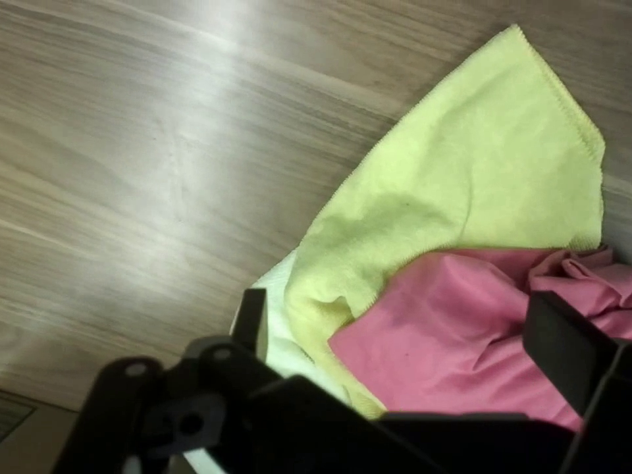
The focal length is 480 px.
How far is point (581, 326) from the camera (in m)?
0.130
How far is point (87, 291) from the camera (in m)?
0.373
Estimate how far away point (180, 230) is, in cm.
35.8
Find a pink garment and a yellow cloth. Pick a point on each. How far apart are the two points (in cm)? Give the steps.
Pink garment: at (432, 351), depth ≈ 29.3 cm
Yellow cloth: at (478, 175), depth ≈ 32.9 cm
Gap across the image ≈ 11.9 cm
Depth gap = 32.9 − 29.3 = 3.6 cm
Straight-line distance = √(gap across the image² + depth gap²) = √(11.9² + 3.6²) = 12.4 cm
